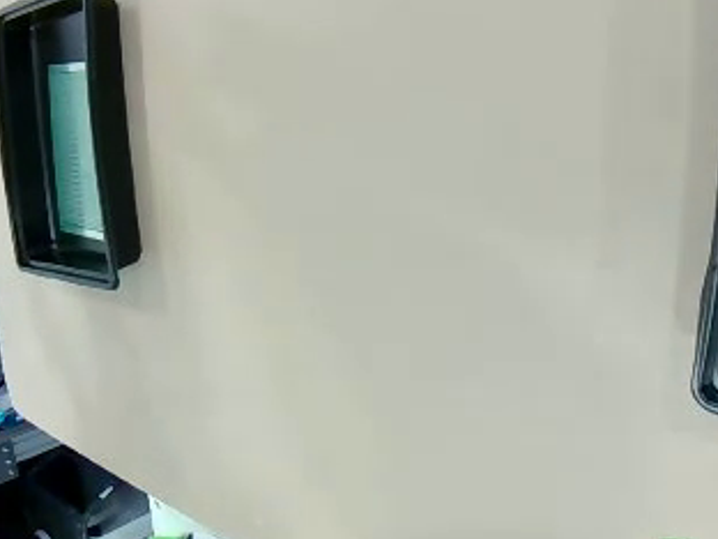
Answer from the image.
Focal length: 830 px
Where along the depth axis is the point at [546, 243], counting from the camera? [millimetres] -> 320
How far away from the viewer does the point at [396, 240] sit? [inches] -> 14.6
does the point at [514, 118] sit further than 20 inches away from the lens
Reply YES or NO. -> NO.
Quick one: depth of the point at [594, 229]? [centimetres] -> 30.3
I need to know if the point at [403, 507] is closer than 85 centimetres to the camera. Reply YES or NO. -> YES.
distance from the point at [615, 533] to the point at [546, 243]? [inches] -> 5.0
